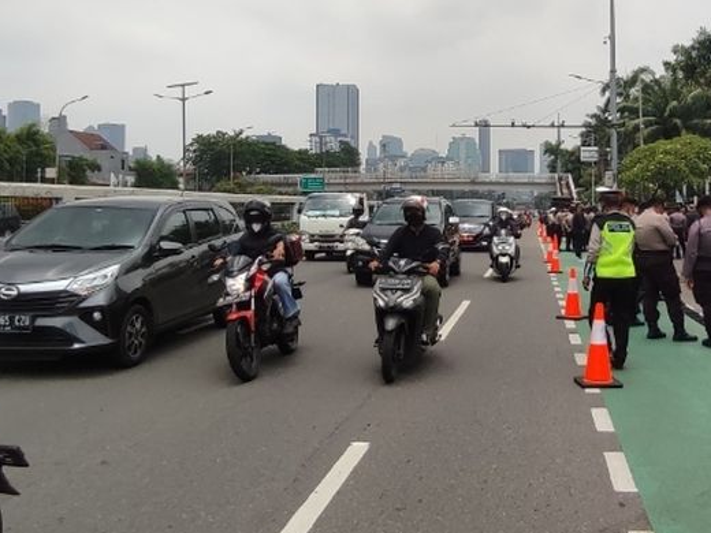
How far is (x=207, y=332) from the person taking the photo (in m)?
12.0

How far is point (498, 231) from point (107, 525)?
17.0m

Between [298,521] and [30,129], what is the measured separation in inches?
2707

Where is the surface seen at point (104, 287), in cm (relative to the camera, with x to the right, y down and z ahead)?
(-229, 17, 916)

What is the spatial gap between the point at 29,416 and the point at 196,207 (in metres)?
4.44

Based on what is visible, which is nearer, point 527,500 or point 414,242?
point 527,500

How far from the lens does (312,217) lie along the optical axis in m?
25.9

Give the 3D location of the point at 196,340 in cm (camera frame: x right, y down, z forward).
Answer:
(-180, 85, 1132)

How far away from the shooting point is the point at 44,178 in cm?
5882

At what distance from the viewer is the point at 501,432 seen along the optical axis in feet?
21.8

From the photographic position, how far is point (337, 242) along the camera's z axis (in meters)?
25.3

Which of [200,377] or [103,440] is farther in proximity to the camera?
[200,377]

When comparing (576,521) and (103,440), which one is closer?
(576,521)

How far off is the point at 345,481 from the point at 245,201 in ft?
106

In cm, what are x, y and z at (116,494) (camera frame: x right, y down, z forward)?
(-131, 127, 562)

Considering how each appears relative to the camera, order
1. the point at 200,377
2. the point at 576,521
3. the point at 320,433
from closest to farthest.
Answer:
the point at 576,521
the point at 320,433
the point at 200,377

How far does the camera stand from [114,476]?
235 inches

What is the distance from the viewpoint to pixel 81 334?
29.2ft

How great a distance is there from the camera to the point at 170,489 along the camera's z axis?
18.5ft

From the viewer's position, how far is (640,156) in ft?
152

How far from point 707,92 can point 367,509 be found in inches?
2009

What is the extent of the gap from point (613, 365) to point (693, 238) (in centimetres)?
204

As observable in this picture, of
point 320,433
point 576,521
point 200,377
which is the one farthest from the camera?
point 200,377
